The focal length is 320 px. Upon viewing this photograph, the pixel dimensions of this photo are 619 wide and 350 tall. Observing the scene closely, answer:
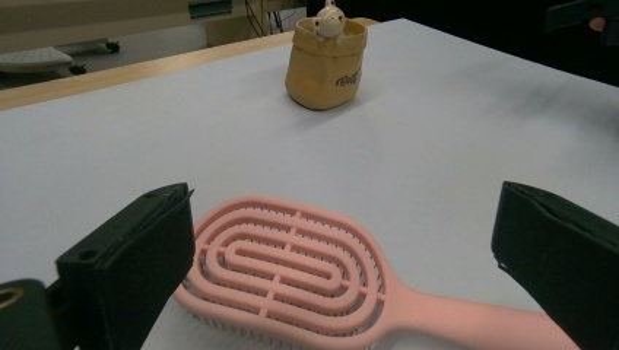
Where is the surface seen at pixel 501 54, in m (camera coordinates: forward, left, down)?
(0.545, -0.332, -0.209)

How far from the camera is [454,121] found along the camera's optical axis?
35.4cm

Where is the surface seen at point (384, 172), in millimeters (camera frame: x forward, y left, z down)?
(276, -65, -2)

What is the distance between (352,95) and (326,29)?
92mm

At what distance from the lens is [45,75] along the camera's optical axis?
60.37 inches

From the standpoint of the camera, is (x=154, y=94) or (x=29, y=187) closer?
(x=29, y=187)

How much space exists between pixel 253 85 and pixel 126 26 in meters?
1.206

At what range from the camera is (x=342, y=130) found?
321 millimetres

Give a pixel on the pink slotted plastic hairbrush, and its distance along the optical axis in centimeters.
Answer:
[292,274], 15.6 centimeters

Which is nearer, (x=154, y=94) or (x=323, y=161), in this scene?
(x=323, y=161)

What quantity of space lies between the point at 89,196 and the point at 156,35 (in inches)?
89.50

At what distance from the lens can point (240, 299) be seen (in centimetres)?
14.5

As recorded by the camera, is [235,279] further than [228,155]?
No

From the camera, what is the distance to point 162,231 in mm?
72

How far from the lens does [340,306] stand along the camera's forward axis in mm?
150

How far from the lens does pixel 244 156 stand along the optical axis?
276 millimetres

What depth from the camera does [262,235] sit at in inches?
6.73

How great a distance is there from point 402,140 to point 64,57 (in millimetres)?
1864
